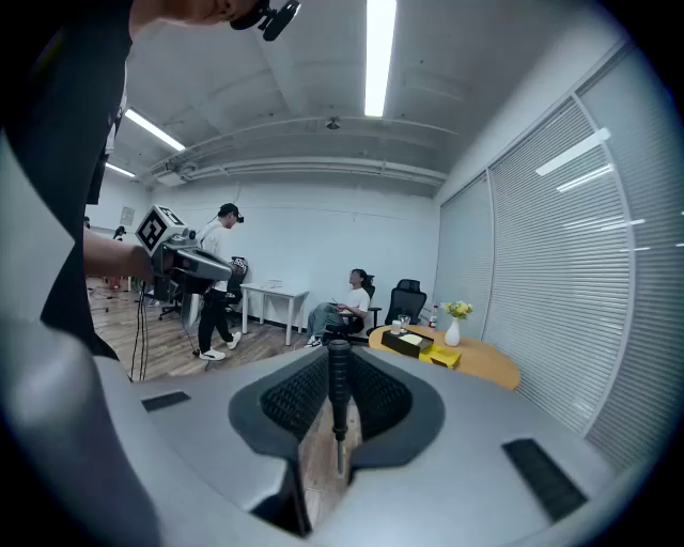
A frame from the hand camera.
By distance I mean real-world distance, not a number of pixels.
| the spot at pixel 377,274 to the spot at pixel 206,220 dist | 12 ft |
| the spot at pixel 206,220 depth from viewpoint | 9 ft |
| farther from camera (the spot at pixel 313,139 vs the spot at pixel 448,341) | the spot at pixel 313,139 |
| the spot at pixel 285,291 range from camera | 8 ft |
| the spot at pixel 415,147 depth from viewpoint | 8 ft |
